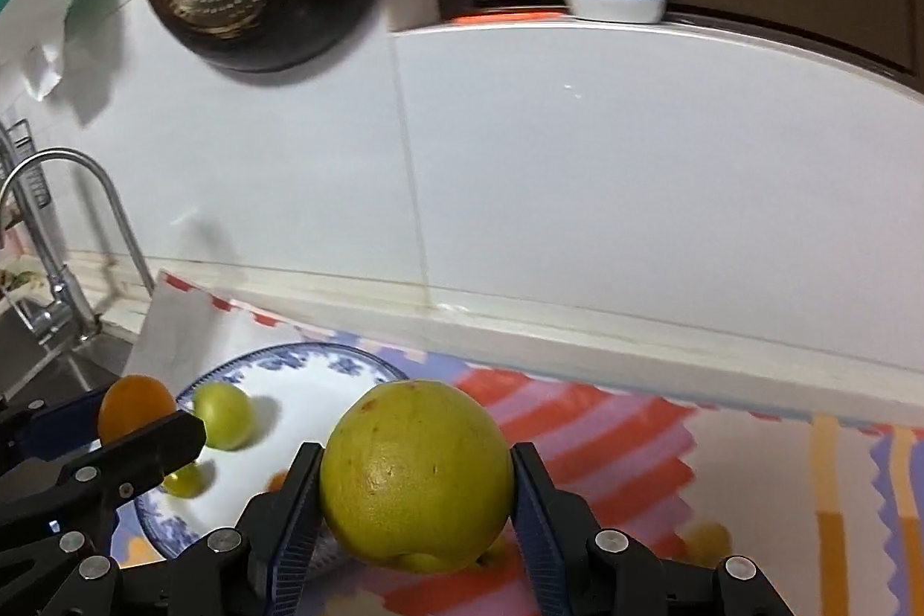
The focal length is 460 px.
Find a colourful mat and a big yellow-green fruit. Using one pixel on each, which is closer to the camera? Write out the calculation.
Colourful mat: pixel (783, 525), depth ≈ 19.9 cm
Big yellow-green fruit: pixel (418, 477), depth ≈ 9.5 cm
Comparison: 9.5 < 19.9
Answer: big yellow-green fruit
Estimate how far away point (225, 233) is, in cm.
42.0
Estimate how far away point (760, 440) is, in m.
0.25
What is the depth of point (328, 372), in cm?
36.9
